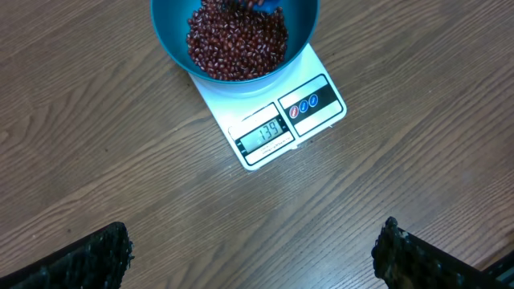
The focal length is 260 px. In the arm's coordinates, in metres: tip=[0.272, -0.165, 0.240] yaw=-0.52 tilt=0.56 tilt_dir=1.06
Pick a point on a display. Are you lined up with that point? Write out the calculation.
Display: pixel (270, 131)
Going straight down, the gripper lands at: (257, 190)
Error right in the image ≈ 0.015 m
Error up in the image ≈ 0.077 m
Image right, in the arm's axes = (cos(yaw), sin(yaw)) = (cos(-0.52), sin(-0.52)) = (0.868, -0.497)
Image up, in the arm's axes = (-sin(yaw), cos(yaw)) = (0.497, 0.868)
Move = error right × image right + error up × image up = 0.015 × (0.868, -0.497) + 0.077 × (0.497, 0.868) = (0.051, 0.059) m
New position = tip + move = (0.272, -0.165) + (0.051, 0.059) = (0.323, -0.106) m
Distance to move = √(0.051² + 0.059²) = 0.078 m
Lined up (within 0.02 m)? 0.078 ≥ 0.02, so no
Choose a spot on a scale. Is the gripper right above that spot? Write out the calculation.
Scale: pixel (271, 111)
Going straight down, the gripper lands at: (257, 190)
Error right in the image ≈ 0.017 m
Error up in the image ≈ 0.101 m
Image right, in the arm's axes = (cos(yaw), sin(yaw)) = (cos(-0.52), sin(-0.52)) = (0.868, -0.497)
Image up, in the arm's axes = (-sin(yaw), cos(yaw)) = (0.497, 0.868)
Move = error right × image right + error up × image up = 0.017 × (0.868, -0.497) + 0.101 × (0.497, 0.868) = (0.065, 0.079) m
New position = tip + move = (0.272, -0.165) + (0.065, 0.079) = (0.337, -0.086) m
Distance to move = √(0.065² + 0.079²) = 0.102 m
Lined up (within 0.02 m)? 0.102 ≥ 0.02, so no
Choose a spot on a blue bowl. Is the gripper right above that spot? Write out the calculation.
Blue bowl: pixel (172, 11)
Going straight down, the gripper lands at: (257, 190)
Error right in the image ≈ -0.097 m
Error up in the image ≈ 0.201 m
Image right, in the arm's axes = (cos(yaw), sin(yaw)) = (cos(-0.52), sin(-0.52)) = (0.868, -0.497)
Image up, in the arm's axes = (-sin(yaw), cos(yaw)) = (0.497, 0.868)
Move = error right × image right + error up × image up = -0.097 × (0.868, -0.497) + 0.201 × (0.497, 0.868) = (0.016, 0.223) m
New position = tip + move = (0.272, -0.165) + (0.016, 0.223) = (0.288, 0.058) m
Distance to move = √(0.016² + 0.223²) = 0.224 m
Lined up (within 0.02 m)? 0.224 ≥ 0.02, so no
